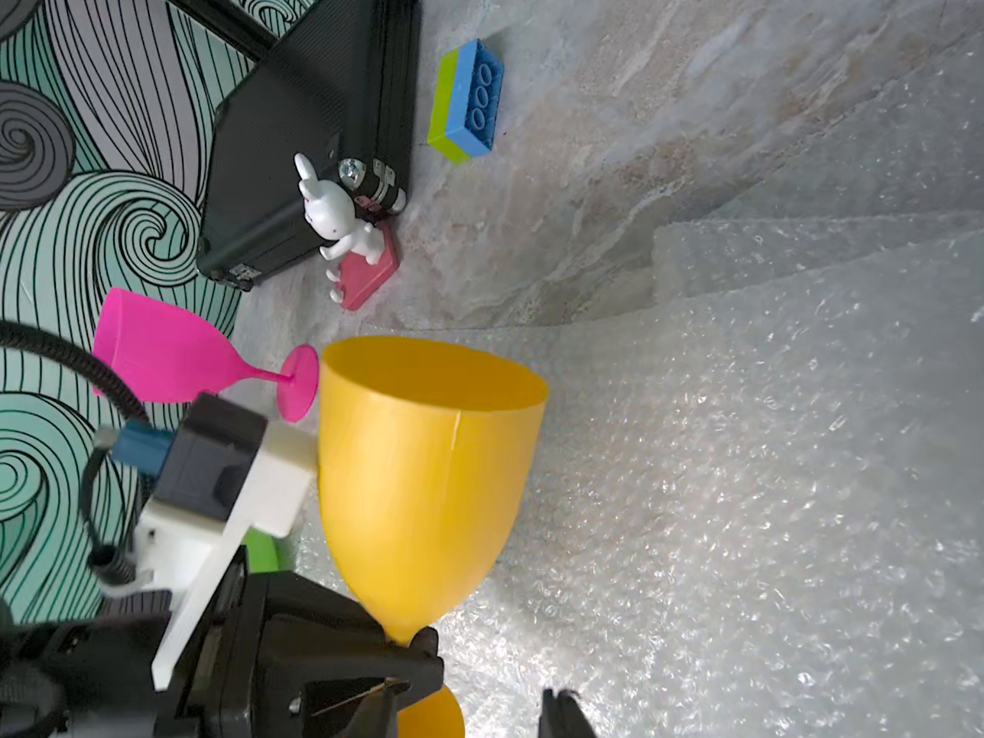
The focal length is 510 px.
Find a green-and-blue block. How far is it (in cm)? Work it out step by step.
Location: (470, 73)
Opposite edges: (435, 95), (497, 106)
Size in the image = √((497 - 435)² + (106 - 95)²) = 63 px
True size ≈ 4.7 cm
Depth = focal length × true size / size in the image = 510 × 4.7 / 63 = 38.0 cm
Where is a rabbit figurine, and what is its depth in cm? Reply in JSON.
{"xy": [332, 219], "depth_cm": 39.2}
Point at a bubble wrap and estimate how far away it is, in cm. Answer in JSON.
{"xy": [837, 567], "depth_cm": 20.3}
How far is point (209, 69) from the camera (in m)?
0.650
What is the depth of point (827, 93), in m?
0.238
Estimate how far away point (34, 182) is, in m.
0.552
